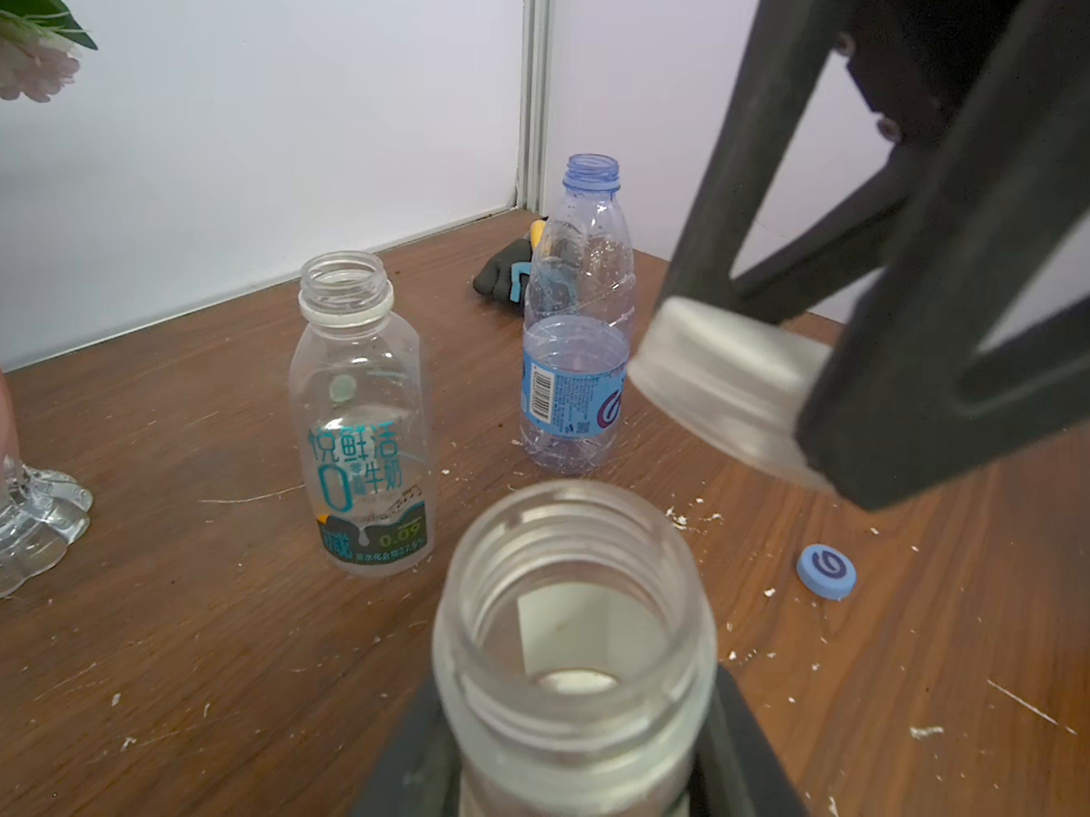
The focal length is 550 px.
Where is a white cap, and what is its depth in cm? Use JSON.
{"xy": [721, 379], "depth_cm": 7.6}
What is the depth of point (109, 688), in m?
0.254
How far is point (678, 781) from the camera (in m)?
0.071
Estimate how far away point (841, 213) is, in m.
0.111
